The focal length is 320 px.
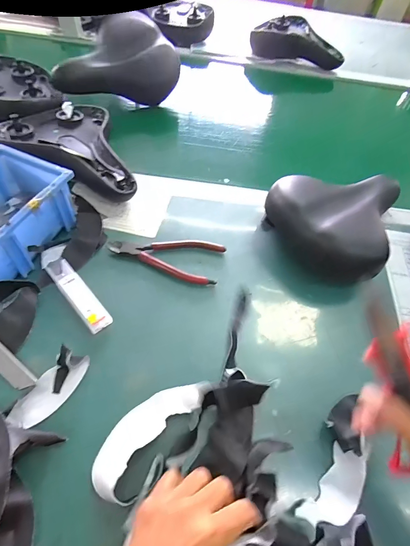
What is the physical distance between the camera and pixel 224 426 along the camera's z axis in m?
0.311

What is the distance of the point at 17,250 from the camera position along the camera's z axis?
1.215 ft

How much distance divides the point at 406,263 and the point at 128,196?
0.429m

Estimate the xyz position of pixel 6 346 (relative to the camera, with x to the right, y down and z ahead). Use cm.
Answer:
(-21.3, 7.9, 34.1)

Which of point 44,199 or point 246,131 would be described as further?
point 246,131

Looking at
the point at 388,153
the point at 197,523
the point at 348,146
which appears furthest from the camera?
the point at 348,146

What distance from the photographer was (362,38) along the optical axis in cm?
96.6

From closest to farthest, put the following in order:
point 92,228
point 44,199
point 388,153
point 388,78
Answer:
point 44,199 < point 92,228 < point 388,78 < point 388,153

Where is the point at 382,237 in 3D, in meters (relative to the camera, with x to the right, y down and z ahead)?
(0.240, -0.048, 0.429)

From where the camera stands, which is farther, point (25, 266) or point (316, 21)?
point (316, 21)

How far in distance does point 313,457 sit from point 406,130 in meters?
1.264

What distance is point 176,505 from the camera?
0.240 metres

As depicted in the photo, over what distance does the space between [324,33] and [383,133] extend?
0.457 m

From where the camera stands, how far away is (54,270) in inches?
15.49

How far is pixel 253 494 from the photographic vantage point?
0.275 m

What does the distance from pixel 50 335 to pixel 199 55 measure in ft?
2.848

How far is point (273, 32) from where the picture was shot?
2.742 ft

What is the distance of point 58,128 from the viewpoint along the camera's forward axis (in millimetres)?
531

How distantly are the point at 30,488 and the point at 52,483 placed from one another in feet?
0.058

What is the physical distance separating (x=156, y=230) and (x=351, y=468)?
36.9 centimetres

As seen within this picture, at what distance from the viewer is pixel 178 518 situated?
231 mm

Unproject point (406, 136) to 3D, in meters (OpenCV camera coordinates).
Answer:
(0.747, -0.508, 1.174)

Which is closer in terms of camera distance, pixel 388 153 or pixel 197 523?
pixel 197 523
